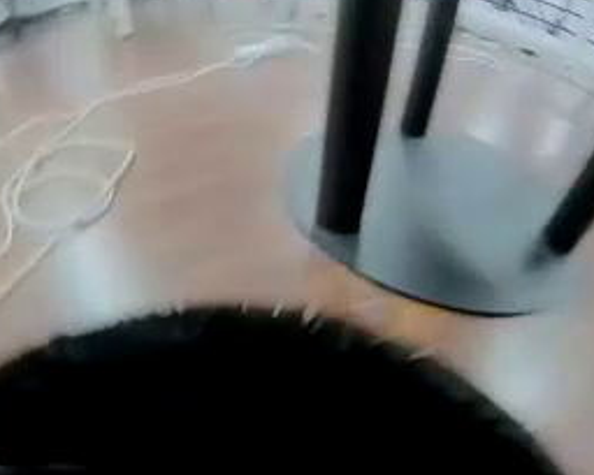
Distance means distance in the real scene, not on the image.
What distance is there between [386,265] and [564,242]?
0.324 meters

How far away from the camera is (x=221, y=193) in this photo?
1.775 ft

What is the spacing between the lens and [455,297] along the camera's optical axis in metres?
0.414

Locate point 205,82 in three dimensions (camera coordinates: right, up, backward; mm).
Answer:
(-236, 413, -927)

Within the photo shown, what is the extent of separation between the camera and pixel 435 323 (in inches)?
15.25

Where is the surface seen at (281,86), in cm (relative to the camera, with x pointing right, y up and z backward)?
(-3.8, 38.4, -90.8)

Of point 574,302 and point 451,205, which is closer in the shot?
point 574,302

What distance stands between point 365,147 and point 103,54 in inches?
50.45

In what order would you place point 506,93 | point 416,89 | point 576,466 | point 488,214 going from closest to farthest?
point 576,466 < point 488,214 < point 416,89 < point 506,93

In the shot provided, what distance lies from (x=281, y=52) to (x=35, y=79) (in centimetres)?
83.1

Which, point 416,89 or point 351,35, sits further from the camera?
point 416,89

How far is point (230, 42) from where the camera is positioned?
1.271 metres

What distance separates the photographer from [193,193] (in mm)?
541

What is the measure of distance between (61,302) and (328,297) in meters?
0.321

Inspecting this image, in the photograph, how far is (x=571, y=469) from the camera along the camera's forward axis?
25.3 cm

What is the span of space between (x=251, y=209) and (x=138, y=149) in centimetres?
29.2

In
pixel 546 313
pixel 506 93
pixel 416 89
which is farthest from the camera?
pixel 506 93

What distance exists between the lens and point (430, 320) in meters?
0.389

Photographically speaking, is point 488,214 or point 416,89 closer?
point 488,214

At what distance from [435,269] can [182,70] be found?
3.023 feet

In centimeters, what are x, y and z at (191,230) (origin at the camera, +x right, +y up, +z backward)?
(-14.2, 1.2, -47.7)

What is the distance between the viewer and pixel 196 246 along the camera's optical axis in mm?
454

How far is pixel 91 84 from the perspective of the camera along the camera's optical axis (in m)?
0.955
